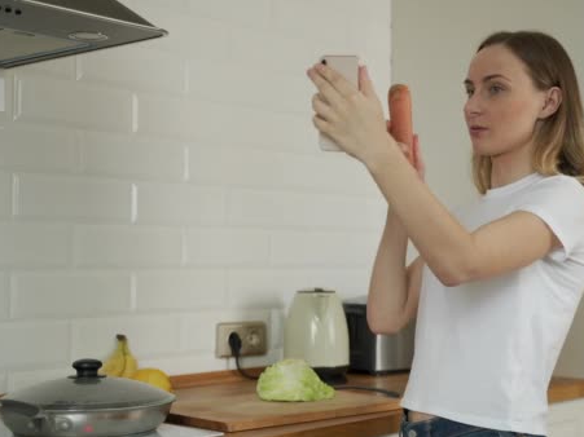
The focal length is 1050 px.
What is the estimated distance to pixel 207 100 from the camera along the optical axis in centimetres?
247

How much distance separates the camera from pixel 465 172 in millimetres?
2909

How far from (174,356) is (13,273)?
459 millimetres

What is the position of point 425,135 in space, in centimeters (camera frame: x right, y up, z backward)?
(38, 24, -299)

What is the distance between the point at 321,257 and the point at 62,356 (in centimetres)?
80

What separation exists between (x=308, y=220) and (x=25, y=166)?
2.72 feet

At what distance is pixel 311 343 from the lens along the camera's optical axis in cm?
243

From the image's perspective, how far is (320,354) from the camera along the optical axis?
7.95 feet

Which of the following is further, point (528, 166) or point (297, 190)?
point (297, 190)

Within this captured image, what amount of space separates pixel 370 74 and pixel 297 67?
0.29m

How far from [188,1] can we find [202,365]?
842 mm

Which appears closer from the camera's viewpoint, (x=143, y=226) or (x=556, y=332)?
(x=556, y=332)

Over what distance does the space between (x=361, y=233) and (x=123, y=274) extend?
2.59ft

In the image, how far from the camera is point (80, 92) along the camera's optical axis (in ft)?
7.28

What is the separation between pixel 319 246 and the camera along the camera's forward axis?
2.73m

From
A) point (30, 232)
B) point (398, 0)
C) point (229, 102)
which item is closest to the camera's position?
point (30, 232)

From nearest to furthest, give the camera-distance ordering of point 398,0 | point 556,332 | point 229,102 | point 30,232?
point 556,332, point 30,232, point 229,102, point 398,0

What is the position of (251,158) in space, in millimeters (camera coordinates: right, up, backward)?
(-98, 146, -2562)

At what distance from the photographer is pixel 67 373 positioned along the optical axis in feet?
7.20

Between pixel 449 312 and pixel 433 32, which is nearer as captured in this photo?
pixel 449 312

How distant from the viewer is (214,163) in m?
2.48

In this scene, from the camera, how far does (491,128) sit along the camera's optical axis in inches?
71.0

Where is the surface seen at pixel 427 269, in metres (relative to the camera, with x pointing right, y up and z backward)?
(0.24, -0.09, -1.86)
